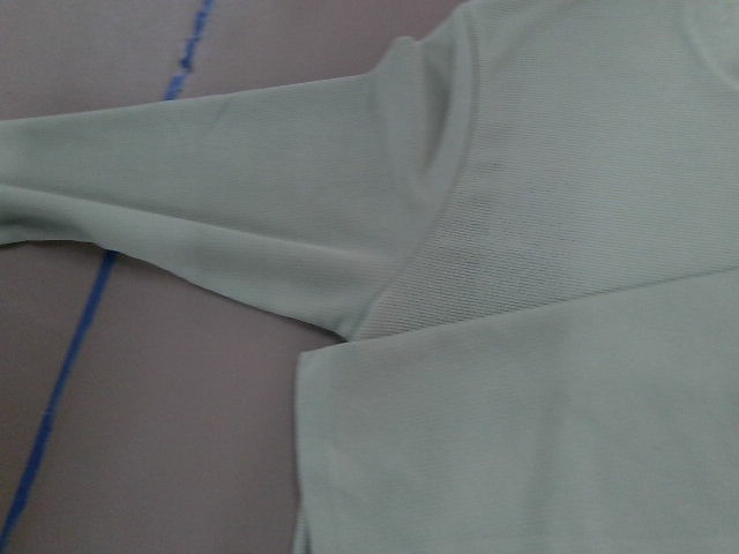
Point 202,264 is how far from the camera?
34.9 cm.
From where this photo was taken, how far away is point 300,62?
37.5 cm.
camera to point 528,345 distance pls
29.8 cm.
